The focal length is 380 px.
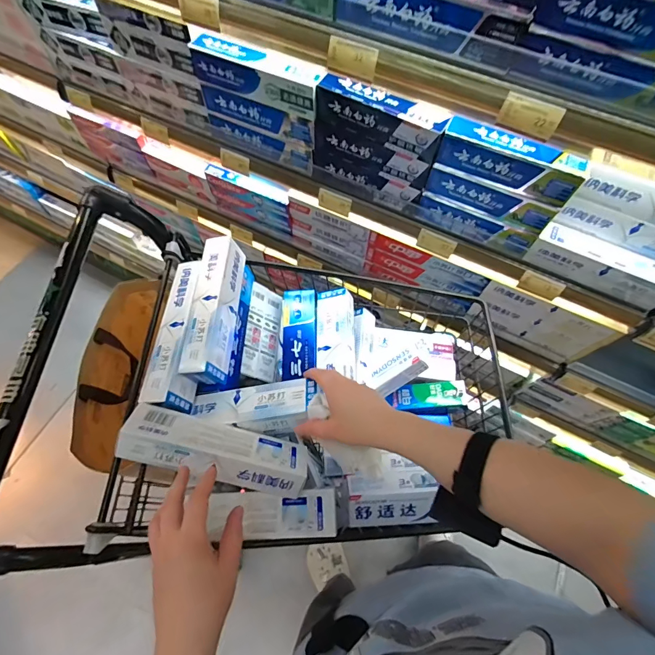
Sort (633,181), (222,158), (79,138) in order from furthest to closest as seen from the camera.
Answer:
(79,138)
(222,158)
(633,181)

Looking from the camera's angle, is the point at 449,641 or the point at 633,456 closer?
the point at 449,641

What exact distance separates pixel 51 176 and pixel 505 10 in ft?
5.054

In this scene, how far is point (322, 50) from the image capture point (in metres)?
0.490

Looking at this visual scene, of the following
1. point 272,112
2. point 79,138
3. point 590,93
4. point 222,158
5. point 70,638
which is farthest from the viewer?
point 70,638

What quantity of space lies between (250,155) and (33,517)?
4.953 ft

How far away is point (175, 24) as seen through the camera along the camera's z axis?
594 mm

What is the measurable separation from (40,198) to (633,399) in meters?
2.029

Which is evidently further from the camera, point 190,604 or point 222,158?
point 222,158

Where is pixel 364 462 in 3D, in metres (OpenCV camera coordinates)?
(0.047, 0.170, 0.475)

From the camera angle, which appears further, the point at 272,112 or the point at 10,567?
the point at 272,112

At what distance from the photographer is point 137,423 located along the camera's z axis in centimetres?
44.1

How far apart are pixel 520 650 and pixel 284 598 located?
1169mm

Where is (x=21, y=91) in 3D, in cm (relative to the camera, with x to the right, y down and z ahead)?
(-78.1, -60.3, 96.9)

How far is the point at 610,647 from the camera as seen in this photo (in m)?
0.227

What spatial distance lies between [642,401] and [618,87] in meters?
0.712

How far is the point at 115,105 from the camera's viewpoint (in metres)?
0.823

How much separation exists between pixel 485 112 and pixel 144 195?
946mm

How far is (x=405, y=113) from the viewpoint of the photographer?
534mm

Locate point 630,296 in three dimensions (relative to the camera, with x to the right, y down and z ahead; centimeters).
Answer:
(49.1, -5.0, 61.6)

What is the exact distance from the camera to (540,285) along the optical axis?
0.650 m

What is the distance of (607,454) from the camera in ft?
3.545

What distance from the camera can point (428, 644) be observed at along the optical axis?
32.9 centimetres
